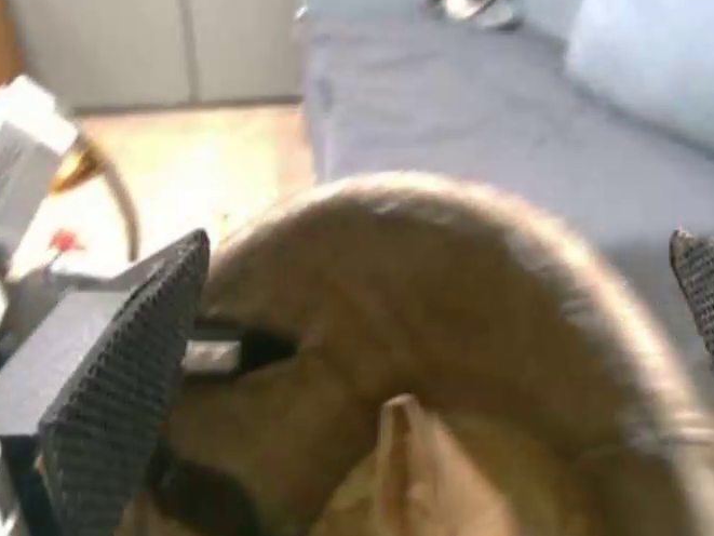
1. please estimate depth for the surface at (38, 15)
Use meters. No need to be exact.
1.75 meters
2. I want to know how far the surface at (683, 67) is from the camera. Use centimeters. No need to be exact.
79 centimeters
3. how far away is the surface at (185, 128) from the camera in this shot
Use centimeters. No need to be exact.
182 centimeters
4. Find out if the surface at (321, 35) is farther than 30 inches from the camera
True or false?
true
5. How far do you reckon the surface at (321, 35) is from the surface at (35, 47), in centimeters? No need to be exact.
108 centimeters
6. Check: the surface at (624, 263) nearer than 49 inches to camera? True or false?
true
